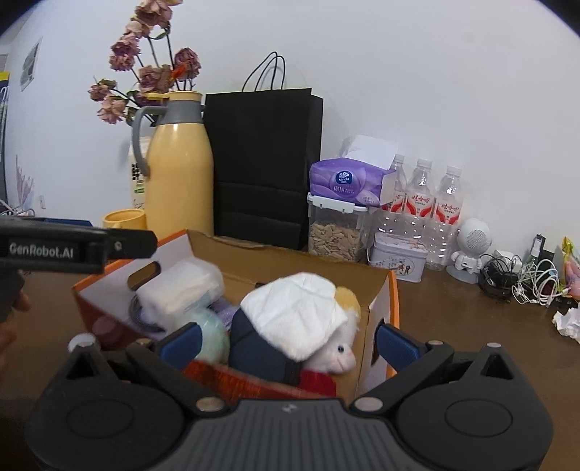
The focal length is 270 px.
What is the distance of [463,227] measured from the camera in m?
0.48

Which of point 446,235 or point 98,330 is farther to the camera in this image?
point 446,235

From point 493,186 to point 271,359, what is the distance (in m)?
0.58

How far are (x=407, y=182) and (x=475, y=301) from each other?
0.28 metres

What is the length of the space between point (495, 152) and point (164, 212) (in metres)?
0.69

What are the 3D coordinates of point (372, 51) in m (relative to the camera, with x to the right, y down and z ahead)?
(0.175, -0.455, 0.434)

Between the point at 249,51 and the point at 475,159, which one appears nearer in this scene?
the point at 475,159

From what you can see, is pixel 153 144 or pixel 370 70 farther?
pixel 370 70

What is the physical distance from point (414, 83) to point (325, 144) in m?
0.25

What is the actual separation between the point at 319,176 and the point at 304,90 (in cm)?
16.5

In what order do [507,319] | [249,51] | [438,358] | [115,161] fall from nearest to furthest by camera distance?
[438,358] < [507,319] < [249,51] < [115,161]

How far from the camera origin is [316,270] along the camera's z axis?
372 millimetres

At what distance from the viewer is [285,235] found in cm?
53.7

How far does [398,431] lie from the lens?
0.150ft

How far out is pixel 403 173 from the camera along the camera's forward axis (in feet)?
1.63

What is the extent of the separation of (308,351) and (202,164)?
386 millimetres

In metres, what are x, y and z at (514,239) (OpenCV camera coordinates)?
(0.531, -0.052, 0.477)

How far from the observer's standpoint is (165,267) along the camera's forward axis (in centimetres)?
37.4

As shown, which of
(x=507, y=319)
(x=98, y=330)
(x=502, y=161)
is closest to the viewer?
(x=98, y=330)

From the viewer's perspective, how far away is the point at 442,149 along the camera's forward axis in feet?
1.55

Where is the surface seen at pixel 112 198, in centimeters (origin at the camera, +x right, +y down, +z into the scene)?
(-66.4, -23.6, 82.4)

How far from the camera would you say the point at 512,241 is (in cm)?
48.0

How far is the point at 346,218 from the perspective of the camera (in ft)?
1.52
